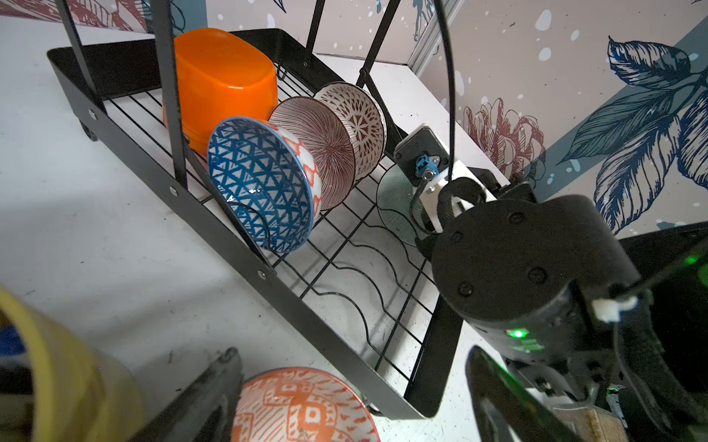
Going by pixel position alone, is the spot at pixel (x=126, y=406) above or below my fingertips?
Below
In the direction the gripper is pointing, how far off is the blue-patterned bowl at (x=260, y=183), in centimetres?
Approximately 19.0 centimetres
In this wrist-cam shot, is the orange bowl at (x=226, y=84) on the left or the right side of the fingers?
Left
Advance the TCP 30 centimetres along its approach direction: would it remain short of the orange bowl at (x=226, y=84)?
No
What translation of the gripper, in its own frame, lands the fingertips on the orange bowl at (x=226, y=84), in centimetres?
10.9 centimetres left, then 8.6 centimetres up, then 18.6 centimetres forward
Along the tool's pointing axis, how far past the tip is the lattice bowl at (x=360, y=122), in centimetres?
Approximately 24.7 centimetres
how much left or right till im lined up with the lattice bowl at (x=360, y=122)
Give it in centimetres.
1.3 centimetres right
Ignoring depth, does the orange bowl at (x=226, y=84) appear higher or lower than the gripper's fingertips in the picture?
Higher
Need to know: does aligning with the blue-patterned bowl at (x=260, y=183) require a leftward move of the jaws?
Yes
